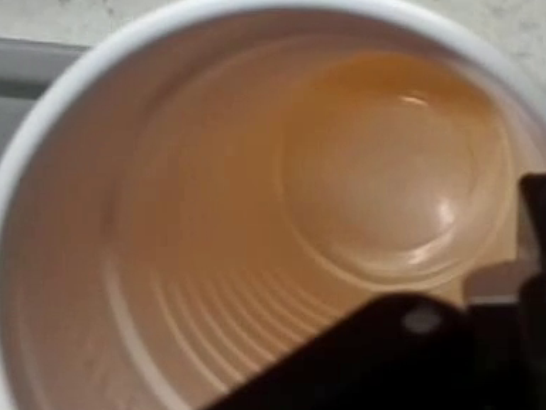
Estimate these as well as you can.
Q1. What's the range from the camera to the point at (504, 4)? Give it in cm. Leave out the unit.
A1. 29.1

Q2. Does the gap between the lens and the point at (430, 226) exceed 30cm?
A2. no

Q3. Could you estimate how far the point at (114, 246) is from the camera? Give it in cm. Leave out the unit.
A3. 19.9

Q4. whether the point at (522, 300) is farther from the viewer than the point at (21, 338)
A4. no

